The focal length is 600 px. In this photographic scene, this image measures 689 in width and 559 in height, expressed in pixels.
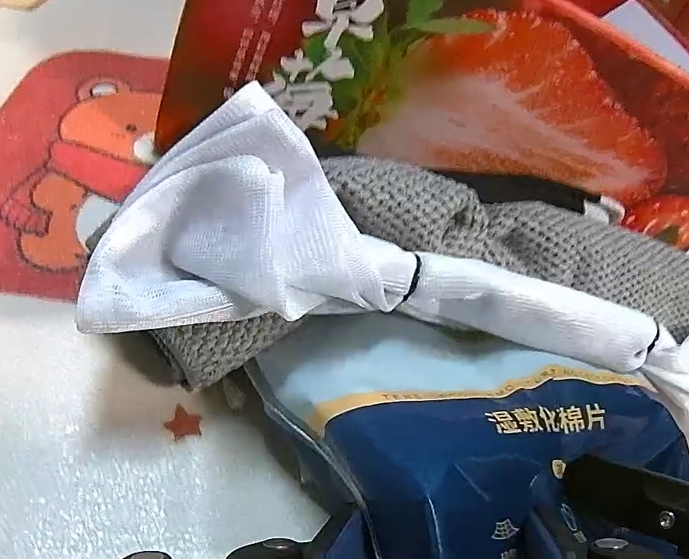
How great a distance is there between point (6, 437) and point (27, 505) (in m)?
0.022

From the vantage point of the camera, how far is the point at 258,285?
0.159m

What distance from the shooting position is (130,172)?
9.50 inches

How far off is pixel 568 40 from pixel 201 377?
0.183m

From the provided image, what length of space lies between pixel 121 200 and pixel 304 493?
5.36 inches

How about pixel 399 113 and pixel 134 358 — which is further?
pixel 399 113

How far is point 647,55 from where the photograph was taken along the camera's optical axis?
21.5 centimetres

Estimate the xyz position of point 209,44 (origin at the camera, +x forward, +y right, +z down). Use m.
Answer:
(0.214, -0.054, -0.091)

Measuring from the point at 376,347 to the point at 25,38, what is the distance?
10.73 inches

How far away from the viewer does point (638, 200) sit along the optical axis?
10.86 inches

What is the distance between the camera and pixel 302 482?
18.1 centimetres

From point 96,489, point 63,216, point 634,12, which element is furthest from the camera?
point 634,12

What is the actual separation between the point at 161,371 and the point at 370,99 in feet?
0.433

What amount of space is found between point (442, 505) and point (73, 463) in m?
0.107

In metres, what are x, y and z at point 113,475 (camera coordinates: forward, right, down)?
(0.160, -0.070, 0.054)

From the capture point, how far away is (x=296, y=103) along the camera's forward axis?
23.7cm

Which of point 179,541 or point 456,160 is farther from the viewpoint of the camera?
point 456,160

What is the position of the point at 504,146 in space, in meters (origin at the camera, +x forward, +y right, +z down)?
(0.254, 0.069, -0.060)

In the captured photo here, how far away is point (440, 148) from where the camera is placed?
25.5 cm

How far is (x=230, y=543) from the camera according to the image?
0.524 feet

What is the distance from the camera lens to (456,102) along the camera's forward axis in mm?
238

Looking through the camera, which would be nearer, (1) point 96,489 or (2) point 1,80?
(1) point 96,489

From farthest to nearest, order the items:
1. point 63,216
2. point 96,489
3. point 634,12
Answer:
1. point 634,12
2. point 63,216
3. point 96,489
